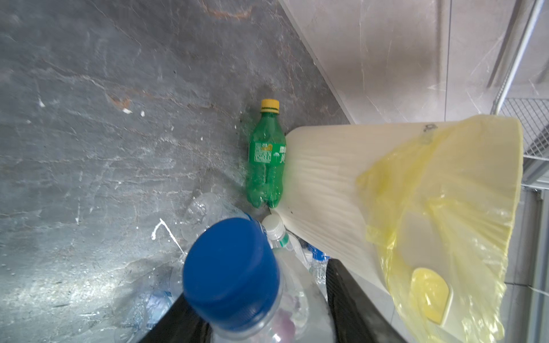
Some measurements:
less depth (the blue cap at <232, 273> vs the spot at pixel <226, 177>)	the blue cap at <232, 273>
viewer distance to the spot at pixel <174, 198>	25.3 centimeters
real distance the blue cap at <232, 273> to the spot at pixel <174, 198>	23.1 centimeters
